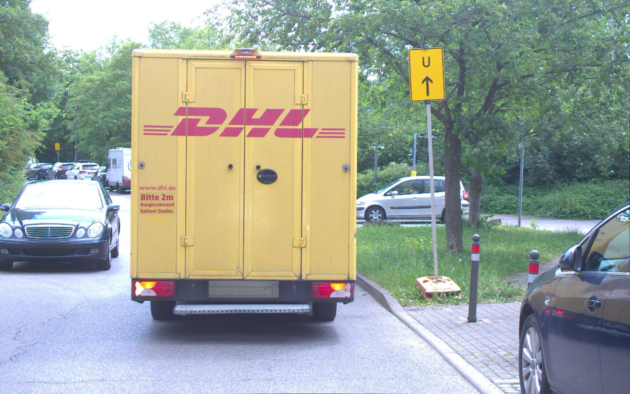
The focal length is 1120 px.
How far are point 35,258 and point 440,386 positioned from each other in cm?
1079

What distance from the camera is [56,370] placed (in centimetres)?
884

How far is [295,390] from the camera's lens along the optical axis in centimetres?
807

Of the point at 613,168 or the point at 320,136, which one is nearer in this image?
the point at 320,136

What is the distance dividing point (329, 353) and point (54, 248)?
884 cm

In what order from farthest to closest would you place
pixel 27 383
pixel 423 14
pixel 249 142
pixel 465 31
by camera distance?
pixel 465 31, pixel 423 14, pixel 249 142, pixel 27 383

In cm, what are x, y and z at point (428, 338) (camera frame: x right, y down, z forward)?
(111, 139, 1080)

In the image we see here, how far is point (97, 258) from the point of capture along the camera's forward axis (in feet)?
59.0

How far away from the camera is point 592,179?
4164 cm

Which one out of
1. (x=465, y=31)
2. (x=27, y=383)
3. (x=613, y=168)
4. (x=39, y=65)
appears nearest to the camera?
(x=27, y=383)

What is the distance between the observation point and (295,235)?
10.2 metres

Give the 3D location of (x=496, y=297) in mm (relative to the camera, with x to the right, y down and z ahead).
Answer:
(2161, 1223, 13203)

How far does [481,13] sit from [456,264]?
3577mm

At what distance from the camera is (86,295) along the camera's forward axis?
14.1 metres

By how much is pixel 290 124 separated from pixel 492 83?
8.77 m

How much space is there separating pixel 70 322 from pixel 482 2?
788 centimetres

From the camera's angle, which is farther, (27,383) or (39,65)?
(39,65)

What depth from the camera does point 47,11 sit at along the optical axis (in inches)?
1643

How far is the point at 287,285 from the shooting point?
10.2m

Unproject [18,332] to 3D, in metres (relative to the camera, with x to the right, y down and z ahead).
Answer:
(-2.82, 1.33, 10.76)

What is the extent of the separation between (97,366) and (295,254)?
2.12m

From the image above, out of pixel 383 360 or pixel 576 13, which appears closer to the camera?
pixel 383 360

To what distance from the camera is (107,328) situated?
11181 millimetres
